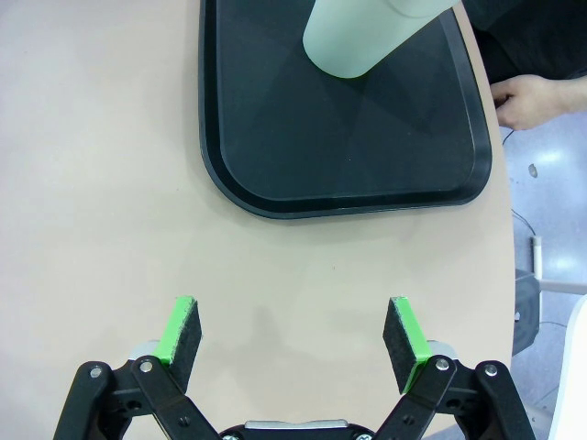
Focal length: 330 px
How far is the tray at pixel (x=276, y=148) from me, looking through this camera? Roughly is fine. (Use "NOT_FOUND" if it's out of view.) 25 centimetres
Tell me the distance from the viewpoint to the spot at (x=22, y=289). Roughly is fine. 20 centimetres
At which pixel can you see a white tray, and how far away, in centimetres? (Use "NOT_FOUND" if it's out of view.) NOT_FOUND
